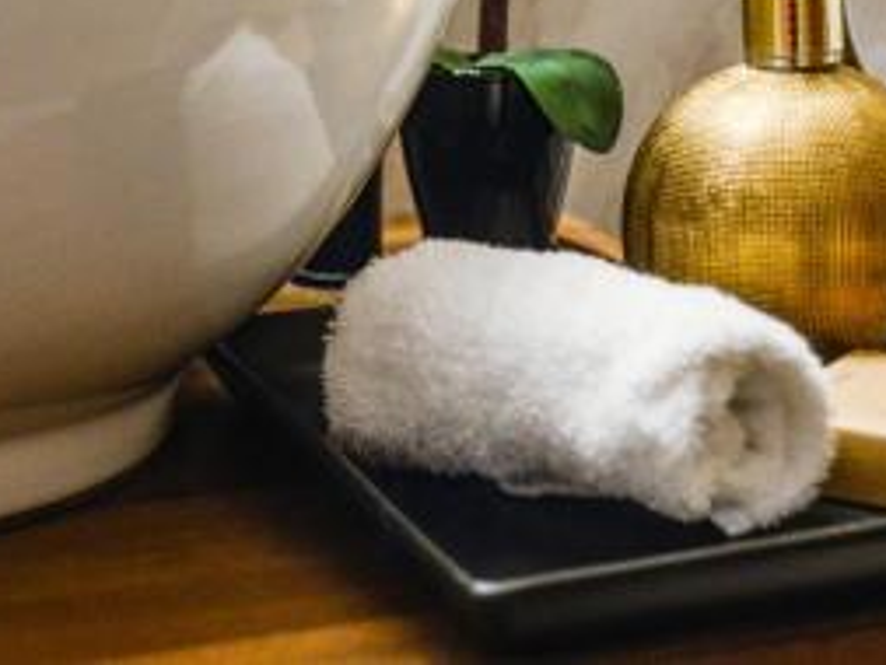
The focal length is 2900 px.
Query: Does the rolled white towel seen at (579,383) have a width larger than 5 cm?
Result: Yep.
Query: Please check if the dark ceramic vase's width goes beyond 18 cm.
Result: Nope.
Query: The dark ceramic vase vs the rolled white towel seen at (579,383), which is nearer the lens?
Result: The rolled white towel.
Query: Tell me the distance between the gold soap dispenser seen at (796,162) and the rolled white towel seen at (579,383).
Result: 18.4 cm.
